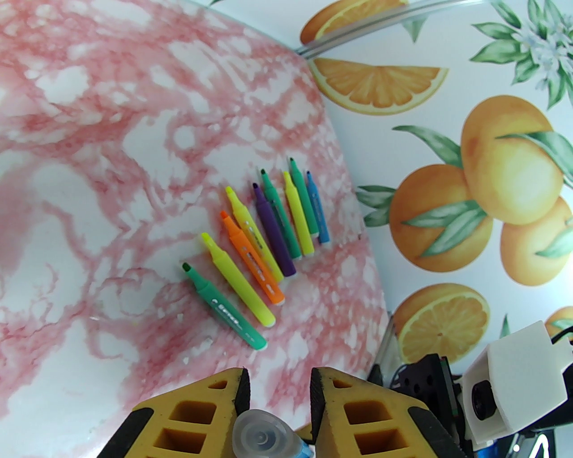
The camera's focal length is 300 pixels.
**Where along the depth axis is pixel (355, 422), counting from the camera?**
72 mm

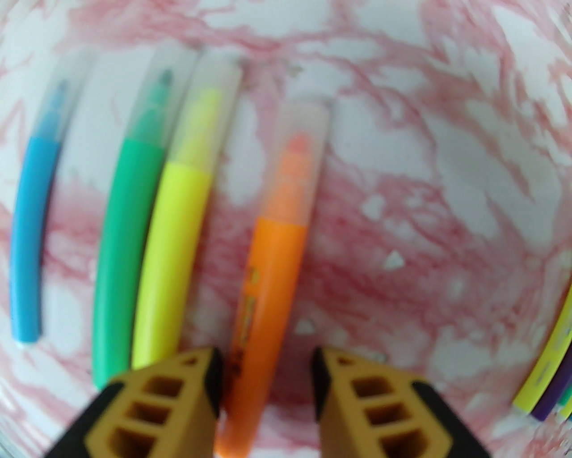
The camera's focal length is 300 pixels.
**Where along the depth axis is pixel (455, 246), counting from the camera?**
90 mm

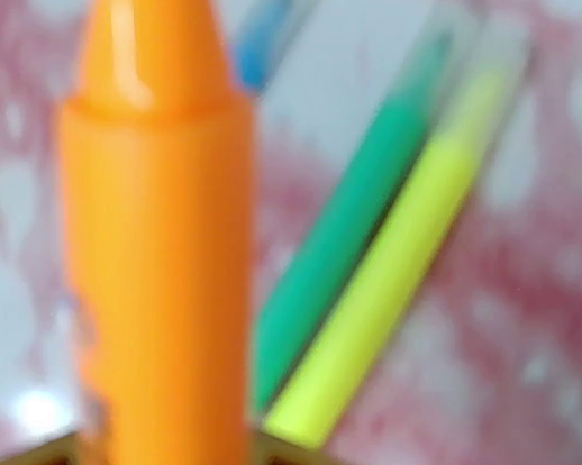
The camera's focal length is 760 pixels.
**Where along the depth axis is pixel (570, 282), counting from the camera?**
190 mm

